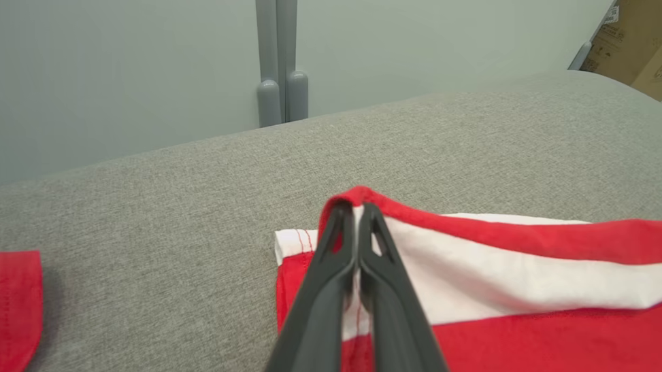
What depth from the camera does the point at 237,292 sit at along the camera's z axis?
150 mm

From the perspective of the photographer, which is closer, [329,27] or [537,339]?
[537,339]

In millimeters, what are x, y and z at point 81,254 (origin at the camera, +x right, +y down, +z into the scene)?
(-116, 32, 156)

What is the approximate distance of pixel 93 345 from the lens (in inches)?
5.07

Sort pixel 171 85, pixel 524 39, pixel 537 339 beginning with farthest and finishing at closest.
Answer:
pixel 524 39 → pixel 171 85 → pixel 537 339

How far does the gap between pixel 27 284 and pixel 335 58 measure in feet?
1.80

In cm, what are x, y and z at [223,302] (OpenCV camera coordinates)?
(-4.7, 5.1, 14.6)

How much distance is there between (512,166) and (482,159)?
0.075 feet

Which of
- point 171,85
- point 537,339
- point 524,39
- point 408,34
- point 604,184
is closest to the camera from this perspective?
point 537,339

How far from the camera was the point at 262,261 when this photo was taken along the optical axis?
0.16 meters

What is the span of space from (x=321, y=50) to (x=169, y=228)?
1.554ft

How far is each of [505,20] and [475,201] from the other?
65.3 centimetres

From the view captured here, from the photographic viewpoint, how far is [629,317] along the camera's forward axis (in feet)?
0.50

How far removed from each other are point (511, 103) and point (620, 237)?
0.577ft

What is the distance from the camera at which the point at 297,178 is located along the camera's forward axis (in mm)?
205

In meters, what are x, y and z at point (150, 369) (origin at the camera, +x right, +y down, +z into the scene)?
(-0.069, 0.070, 0.125)

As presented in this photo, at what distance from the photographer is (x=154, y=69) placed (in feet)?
1.47

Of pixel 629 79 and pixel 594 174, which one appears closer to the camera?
pixel 594 174

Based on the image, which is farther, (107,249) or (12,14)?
(12,14)

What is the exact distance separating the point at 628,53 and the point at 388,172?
1.02m

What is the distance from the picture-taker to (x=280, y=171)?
208mm

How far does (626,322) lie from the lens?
0.15 metres

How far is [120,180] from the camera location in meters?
0.19
